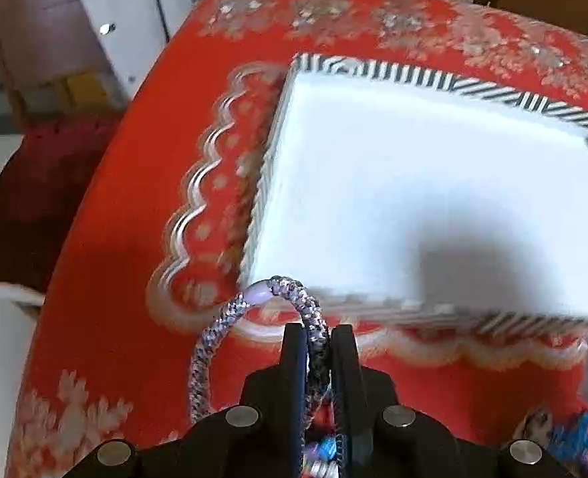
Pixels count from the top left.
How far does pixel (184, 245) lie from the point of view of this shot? Looks like 11.1 inches.
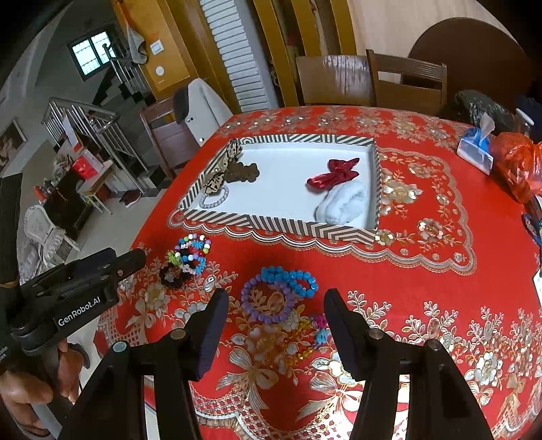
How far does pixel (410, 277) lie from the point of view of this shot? Looks like 8.9 inches.
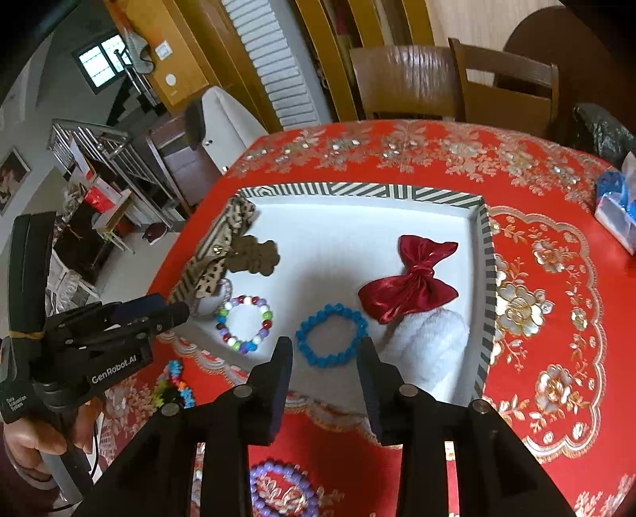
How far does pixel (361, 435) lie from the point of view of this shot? Looks like 6.7 inches.
